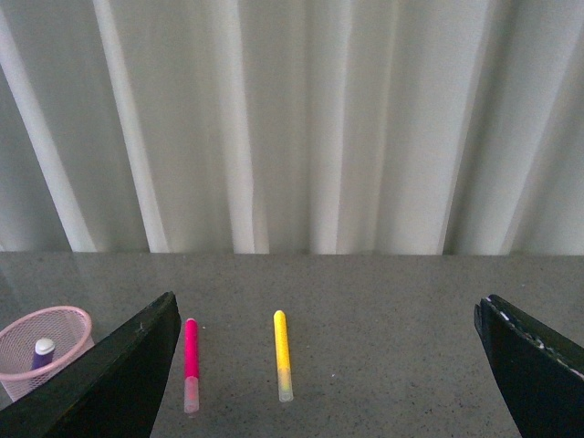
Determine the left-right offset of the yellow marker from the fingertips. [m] Roughly 0.02 m to the left for the yellow marker.
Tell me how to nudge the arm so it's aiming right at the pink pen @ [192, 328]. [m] 0.14 m to the left and 0.30 m down in the gripper's frame.
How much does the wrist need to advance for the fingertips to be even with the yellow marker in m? The yellow marker is 0.23 m ahead.
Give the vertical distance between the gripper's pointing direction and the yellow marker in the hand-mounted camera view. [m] Jog 0.29 m down.
